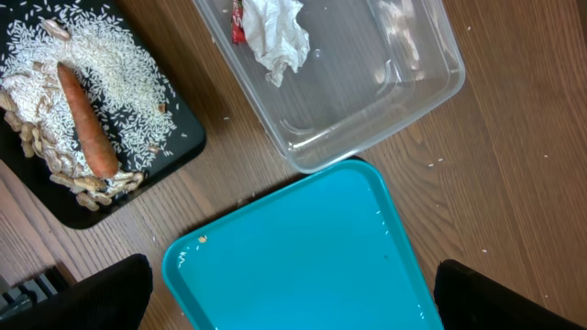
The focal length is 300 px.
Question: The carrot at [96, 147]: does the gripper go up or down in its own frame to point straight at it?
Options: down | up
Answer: down

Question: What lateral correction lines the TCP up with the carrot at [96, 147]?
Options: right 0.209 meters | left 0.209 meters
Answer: left 0.209 meters

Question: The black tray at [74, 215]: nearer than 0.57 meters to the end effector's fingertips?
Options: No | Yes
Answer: Yes

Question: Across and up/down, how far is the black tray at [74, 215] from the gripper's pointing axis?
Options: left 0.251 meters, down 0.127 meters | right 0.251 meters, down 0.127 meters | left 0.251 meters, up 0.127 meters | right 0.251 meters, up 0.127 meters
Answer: left 0.251 meters, down 0.127 meters

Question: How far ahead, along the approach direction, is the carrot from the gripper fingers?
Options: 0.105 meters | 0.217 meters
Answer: 0.217 meters

